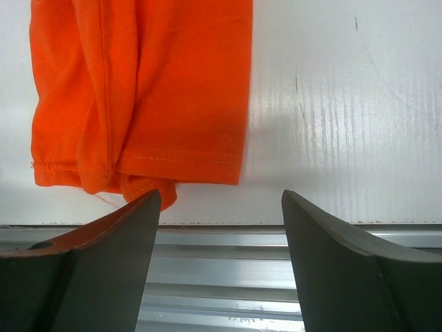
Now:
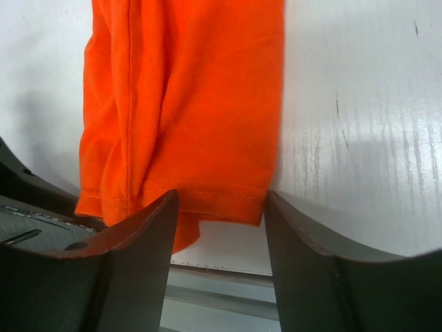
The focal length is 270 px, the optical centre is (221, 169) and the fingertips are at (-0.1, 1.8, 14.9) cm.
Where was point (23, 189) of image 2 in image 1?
out of view
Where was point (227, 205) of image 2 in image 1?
[207, 171]
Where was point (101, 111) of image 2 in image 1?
[60, 74]
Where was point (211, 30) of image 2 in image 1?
[184, 2]
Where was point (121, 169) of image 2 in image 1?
[100, 138]
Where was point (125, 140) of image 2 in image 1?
[103, 109]
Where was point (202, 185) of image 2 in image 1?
[182, 153]
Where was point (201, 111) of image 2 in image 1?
[175, 82]
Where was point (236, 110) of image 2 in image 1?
[210, 83]
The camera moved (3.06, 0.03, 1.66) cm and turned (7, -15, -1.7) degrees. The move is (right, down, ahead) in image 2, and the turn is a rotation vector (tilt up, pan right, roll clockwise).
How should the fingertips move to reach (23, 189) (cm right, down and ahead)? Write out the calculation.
Match in image 1: out of view, so can't triangulate
Estimated depth: about 19.5 cm
Right of the camera: about -14.5 cm
Down from the camera: about 1.4 cm
Offset = (right, down, depth) - fingertips = (-14.5, 1.4, 19.5) - (-0.1, 1.8, 14.9) = (-14.4, -0.4, 4.6) cm
Between the fingers? no
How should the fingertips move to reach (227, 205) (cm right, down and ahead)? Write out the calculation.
Match in image 1: (207, 171)
Lens distortion: small
Without the rotation = (207, 171) rotated by (-7, 15, 1.7) degrees = (278, 205)
Parallax in x = 278 - 227 = 51 px
Pixels from centre = 278 - 221 = 57 px
Depth = (focal length * move right - pixels from centre * move ahead) / parallax = (270 * 3.06 - 57 * 1.66) / 51 = (826.2 - 94.62) / 51 = 731.58 / 51 = 14.3 cm
Right of the camera = (x - centre x) * depth / focal length = (227 - 221) * 14.3 / 270 = 0.3 cm
Down from the camera = (y - centre y) * depth / focal length = (205 - 169) * 14.3 / 270 = 1.9 cm
Offset = (right, down, depth) - fingertips = (0.3, 1.9, 14.3) - (-0.1, 1.8, 14.9) = (0.4, 0.1, -0.6) cm
Between the fingers? yes
